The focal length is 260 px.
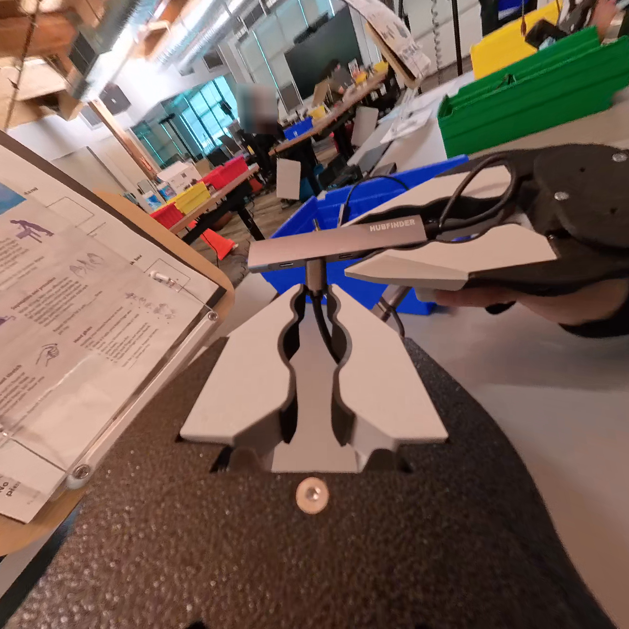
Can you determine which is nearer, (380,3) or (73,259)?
(73,259)

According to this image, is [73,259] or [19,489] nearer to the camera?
[19,489]

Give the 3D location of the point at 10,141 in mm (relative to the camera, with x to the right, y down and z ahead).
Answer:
(-360, -205, 313)

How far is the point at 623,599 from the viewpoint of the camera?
135 mm

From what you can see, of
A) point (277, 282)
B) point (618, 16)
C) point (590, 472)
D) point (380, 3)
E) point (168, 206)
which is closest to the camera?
point (590, 472)

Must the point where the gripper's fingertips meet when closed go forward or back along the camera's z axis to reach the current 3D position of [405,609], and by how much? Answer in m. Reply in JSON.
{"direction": "back", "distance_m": 0.115}

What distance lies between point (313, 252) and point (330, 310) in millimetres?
46

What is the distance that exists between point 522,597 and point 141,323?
14.08 inches

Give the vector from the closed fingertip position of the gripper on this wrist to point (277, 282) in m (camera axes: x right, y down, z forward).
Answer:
(-0.063, -0.039, 0.295)

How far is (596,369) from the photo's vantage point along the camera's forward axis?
208 mm

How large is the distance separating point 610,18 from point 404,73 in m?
0.459

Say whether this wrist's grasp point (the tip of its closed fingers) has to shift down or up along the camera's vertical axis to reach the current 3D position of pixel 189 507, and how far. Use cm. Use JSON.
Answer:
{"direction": "down", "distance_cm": 5.0}

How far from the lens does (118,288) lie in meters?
0.312

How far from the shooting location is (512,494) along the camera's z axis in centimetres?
5.4

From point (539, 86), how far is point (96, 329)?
2.632 feet

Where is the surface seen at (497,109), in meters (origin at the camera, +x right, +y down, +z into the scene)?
(0.367, -0.410, 0.529)

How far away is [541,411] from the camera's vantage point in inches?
8.05

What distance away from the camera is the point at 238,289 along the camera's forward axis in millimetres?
634

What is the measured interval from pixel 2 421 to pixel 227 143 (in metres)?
5.936

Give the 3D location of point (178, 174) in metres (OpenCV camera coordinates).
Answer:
(-1.078, -1.112, 2.095)

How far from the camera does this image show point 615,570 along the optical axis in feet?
0.465

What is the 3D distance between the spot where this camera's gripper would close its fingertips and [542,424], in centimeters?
20.3

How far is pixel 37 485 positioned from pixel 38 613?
0.281 meters

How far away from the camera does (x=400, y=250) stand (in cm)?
14.4

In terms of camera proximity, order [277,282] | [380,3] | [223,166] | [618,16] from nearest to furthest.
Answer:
[277,282]
[618,16]
[380,3]
[223,166]

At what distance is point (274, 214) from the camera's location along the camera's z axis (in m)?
3.791

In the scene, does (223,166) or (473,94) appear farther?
(223,166)
